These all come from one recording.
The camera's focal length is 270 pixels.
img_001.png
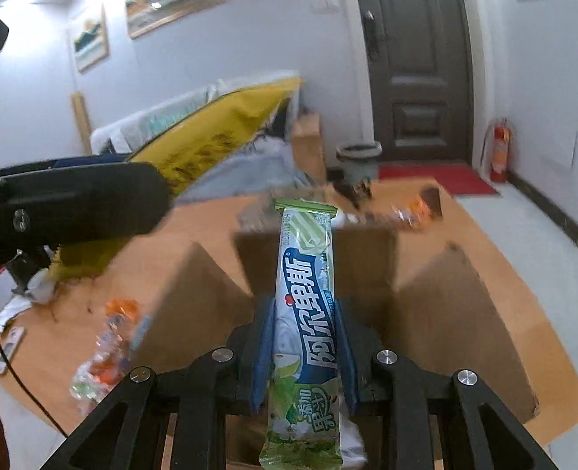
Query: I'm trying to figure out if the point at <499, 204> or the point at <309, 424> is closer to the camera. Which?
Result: The point at <309, 424>.
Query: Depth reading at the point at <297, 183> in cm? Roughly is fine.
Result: 111 centimetres.
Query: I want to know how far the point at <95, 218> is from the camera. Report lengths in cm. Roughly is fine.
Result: 5 centimetres.
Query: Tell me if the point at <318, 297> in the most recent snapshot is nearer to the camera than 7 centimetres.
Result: No.
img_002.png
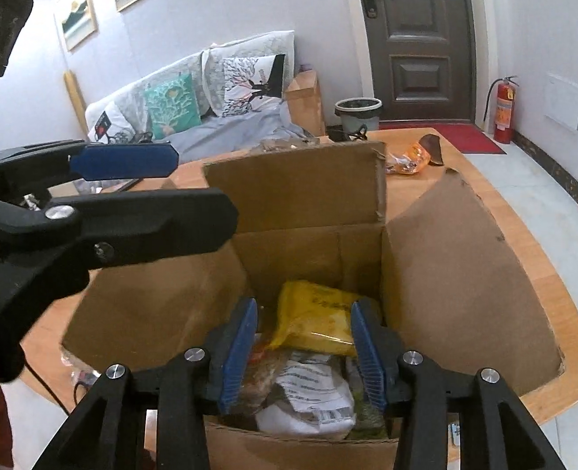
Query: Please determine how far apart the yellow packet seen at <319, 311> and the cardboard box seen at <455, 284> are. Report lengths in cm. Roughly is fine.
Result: 11 centimetres.
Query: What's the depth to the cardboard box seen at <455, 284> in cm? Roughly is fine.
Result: 12 centimetres.
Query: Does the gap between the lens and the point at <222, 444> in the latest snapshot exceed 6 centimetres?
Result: Yes.
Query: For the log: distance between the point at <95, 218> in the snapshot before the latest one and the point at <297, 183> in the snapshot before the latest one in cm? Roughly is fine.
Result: 109 centimetres.
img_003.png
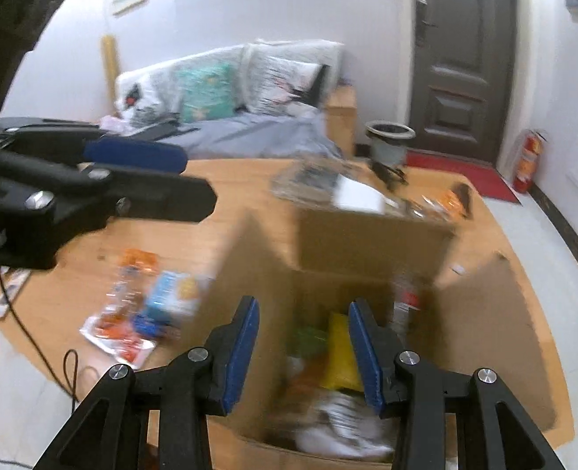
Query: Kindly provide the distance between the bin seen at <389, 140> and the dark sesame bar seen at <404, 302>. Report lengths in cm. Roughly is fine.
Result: 138 centimetres.
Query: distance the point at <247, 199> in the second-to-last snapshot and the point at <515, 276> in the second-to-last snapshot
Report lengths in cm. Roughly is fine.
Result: 18 centimetres.
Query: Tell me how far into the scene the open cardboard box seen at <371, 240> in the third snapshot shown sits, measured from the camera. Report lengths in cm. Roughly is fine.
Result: 20 centimetres.
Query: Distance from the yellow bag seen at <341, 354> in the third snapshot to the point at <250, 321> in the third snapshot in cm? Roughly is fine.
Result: 14 centimetres.
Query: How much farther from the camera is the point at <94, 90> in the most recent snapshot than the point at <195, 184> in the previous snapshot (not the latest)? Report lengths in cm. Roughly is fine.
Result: 98 centimetres.
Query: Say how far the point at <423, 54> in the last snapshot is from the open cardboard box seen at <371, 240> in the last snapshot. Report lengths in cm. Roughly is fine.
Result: 194 centimetres.
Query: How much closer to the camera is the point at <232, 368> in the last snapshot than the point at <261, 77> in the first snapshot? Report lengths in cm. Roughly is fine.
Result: 143 centimetres.
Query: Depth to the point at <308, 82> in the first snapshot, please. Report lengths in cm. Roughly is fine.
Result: 156 centimetres.
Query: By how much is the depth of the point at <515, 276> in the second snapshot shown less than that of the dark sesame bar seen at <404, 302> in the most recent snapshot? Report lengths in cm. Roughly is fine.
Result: 10 centimetres.
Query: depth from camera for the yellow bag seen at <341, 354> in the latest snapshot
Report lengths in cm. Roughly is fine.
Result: 21 centimetres.
